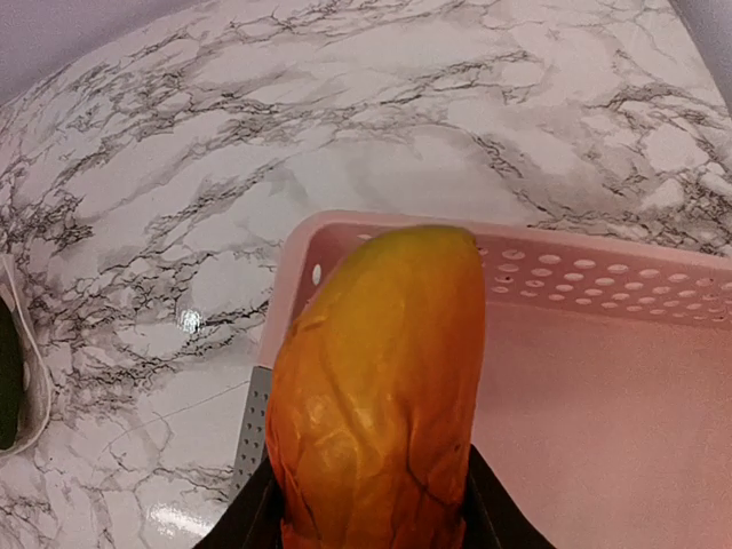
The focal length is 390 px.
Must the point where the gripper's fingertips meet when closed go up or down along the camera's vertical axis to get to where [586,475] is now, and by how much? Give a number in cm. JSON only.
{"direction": "down", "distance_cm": 5.6}

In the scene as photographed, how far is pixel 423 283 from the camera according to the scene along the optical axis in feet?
0.237

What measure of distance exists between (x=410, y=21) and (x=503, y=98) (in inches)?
4.68

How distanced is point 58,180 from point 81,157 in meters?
0.042

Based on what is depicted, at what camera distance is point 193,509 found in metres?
0.213

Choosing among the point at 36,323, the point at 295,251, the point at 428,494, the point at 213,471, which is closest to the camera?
the point at 428,494

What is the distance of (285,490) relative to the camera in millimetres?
67

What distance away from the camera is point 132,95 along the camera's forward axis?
0.363 metres

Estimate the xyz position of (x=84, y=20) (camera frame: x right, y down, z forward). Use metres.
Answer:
(-0.415, -0.383, 0.415)

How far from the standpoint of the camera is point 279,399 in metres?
0.070

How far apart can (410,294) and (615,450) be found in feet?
0.609

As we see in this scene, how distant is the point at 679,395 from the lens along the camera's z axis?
0.163 m

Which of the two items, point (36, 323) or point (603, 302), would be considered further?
point (36, 323)

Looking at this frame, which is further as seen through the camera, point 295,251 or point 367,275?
point 295,251

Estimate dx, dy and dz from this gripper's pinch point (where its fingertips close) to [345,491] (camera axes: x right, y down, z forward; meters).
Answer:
(-0.003, -0.015, -0.034)

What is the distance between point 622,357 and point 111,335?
352 millimetres

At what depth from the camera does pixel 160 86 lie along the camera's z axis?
35.1 cm

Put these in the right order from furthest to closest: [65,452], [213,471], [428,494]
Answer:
1. [65,452]
2. [213,471]
3. [428,494]

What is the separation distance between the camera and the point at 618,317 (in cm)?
18.4

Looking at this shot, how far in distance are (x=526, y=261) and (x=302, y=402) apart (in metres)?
0.117

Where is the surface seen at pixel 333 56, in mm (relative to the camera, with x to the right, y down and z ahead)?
(-19, -180, 298)

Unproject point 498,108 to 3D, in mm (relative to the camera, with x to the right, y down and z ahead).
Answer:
(98, -113, 246)

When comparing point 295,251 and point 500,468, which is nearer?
point 295,251

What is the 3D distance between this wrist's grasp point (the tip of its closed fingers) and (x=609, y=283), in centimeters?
12.9

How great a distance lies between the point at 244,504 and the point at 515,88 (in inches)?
11.34

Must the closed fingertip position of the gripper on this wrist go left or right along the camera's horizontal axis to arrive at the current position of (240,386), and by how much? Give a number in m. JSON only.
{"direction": "left", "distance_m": 0.073}

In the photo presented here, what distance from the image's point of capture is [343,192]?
10.00 inches
